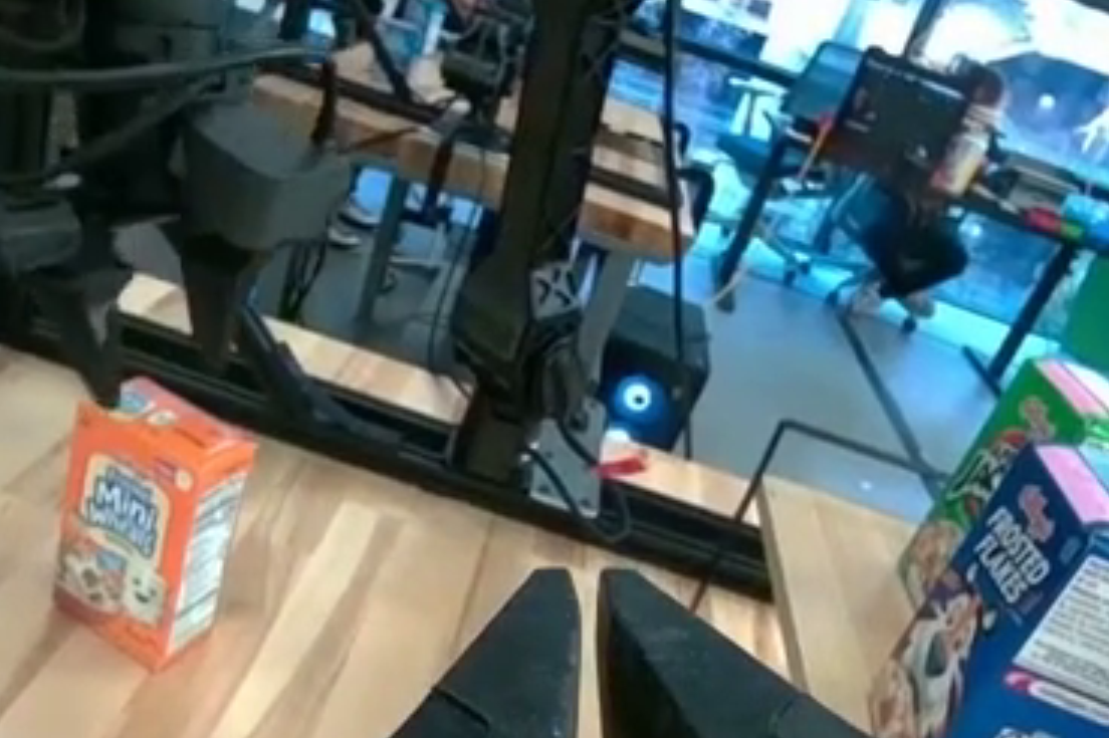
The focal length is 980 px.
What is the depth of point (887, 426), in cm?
356.6
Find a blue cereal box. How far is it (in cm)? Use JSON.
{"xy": [1077, 591], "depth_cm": 28.1}
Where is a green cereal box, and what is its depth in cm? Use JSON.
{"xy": [1065, 405], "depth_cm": 40.0}
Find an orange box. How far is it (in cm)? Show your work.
Location: (161, 462)
Edges: (65, 503), (229, 542)
Size in the image = sqrt((229 - 65)^2 + (542 - 503)^2) = 169 px
Actual size ≈ 8.0 cm
Depth = focal length * actual size / size in the image = 980 * 8.0 / 169 = 46.4 cm
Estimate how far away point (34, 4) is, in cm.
34.8
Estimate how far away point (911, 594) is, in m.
0.47
